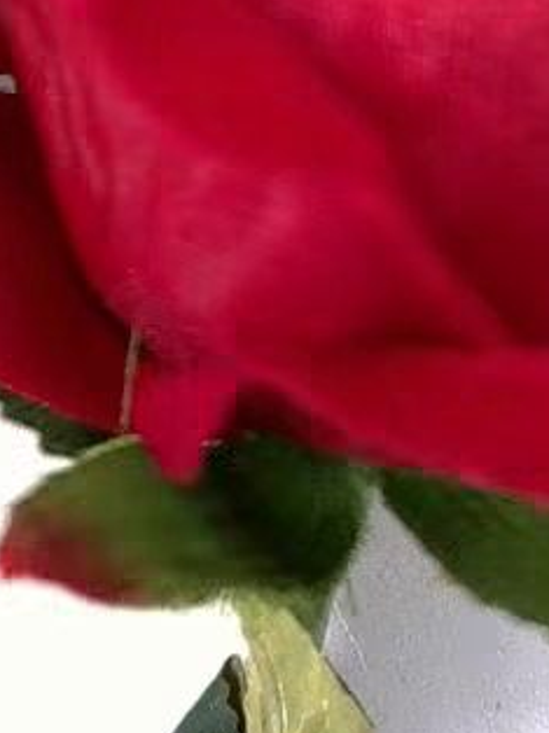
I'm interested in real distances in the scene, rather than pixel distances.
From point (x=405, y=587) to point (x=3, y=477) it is 5.1 centimeters.
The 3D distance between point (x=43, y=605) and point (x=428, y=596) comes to 4.8 centimeters.
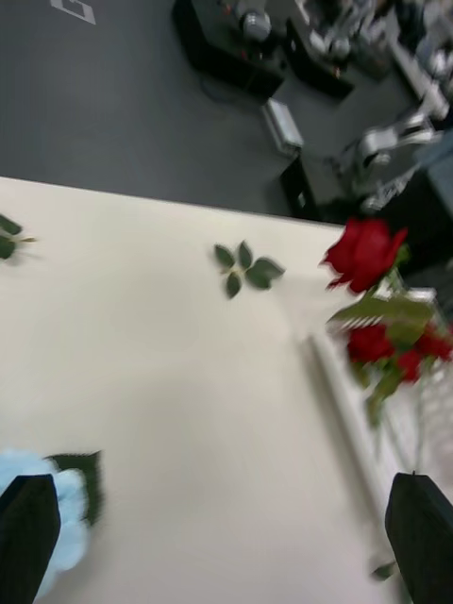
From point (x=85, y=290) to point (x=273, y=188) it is 198.4 centimeters.
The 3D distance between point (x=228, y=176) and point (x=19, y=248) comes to 176.9 centimeters.
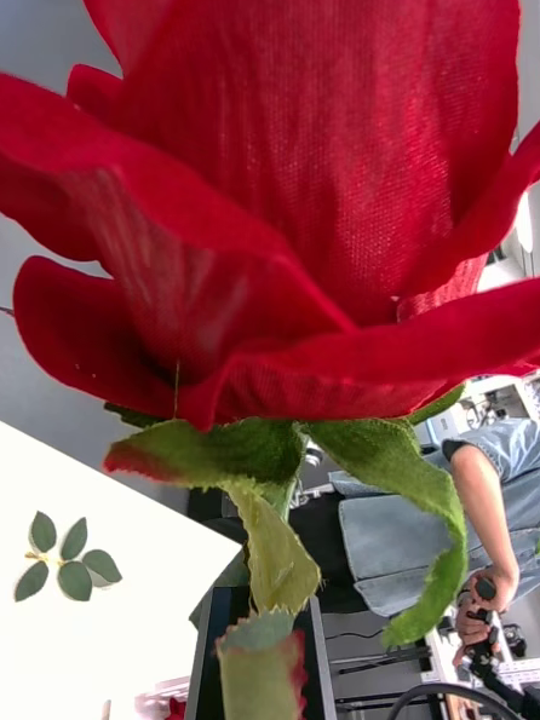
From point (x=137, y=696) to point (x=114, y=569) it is 14.5 centimeters.
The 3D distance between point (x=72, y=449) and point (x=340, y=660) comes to 285.5 centimeters.
